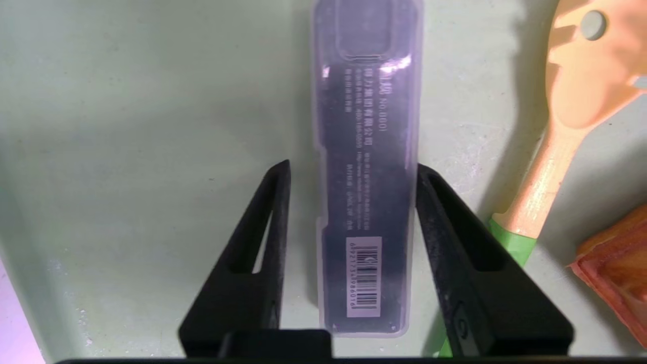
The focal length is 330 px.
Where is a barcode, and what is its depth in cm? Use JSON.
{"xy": [362, 248], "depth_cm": 11.7}
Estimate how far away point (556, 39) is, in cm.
10.3
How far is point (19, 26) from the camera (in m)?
0.113
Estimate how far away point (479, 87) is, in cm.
11.6
